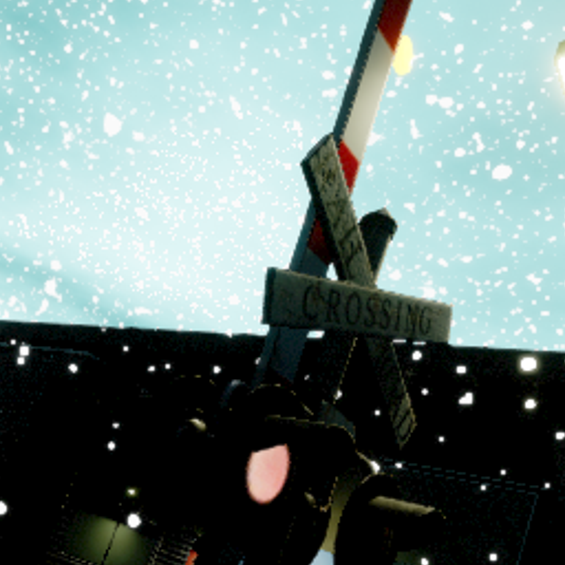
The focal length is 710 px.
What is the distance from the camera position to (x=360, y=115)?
4190mm

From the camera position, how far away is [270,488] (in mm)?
3173

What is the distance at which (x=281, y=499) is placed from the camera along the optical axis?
3272mm

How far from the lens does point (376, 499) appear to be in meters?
4.00

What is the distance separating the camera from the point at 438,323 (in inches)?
188

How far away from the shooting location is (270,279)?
10.9 ft

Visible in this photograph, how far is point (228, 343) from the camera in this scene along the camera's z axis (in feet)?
74.8

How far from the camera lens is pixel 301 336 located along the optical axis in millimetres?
3790

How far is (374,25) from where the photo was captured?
4.29 metres
